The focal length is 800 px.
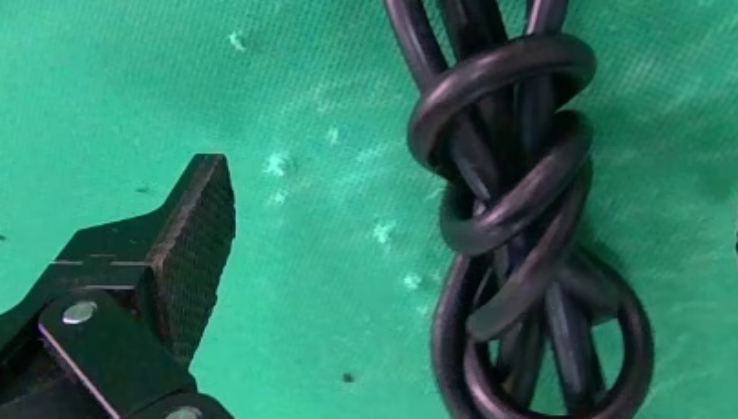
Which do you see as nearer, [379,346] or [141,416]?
[141,416]

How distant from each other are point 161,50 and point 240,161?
3.2 cm

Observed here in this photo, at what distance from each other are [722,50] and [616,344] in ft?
0.247

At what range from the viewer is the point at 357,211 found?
19.6 centimetres

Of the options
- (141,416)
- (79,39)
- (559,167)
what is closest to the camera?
(141,416)

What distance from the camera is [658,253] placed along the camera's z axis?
18.2 centimetres

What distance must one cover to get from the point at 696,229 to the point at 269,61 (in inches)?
4.15

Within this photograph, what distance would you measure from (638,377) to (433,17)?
0.086m

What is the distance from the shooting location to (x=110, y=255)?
0.129 meters

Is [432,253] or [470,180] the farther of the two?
[432,253]

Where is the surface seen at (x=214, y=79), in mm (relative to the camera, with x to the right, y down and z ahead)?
(-36, -31, 190)

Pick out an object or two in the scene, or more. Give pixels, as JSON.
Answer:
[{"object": "power cord", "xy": [505, 150]}]

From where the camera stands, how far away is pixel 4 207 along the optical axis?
225 millimetres

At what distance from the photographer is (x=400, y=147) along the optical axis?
0.185 m

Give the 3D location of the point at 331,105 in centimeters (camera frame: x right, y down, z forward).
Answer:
(-0.8, -2.4, 18.5)

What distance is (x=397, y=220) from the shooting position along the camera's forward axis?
194 millimetres

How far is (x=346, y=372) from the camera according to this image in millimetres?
220

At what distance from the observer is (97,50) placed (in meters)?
0.195
